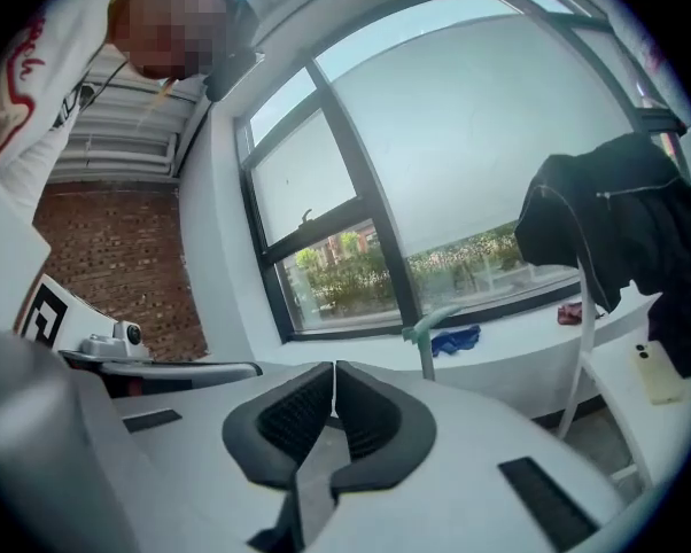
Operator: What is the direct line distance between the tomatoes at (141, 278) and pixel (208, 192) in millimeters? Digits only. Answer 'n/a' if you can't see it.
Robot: n/a
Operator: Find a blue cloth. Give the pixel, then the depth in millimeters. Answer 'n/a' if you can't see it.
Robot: (456, 339), 563 mm
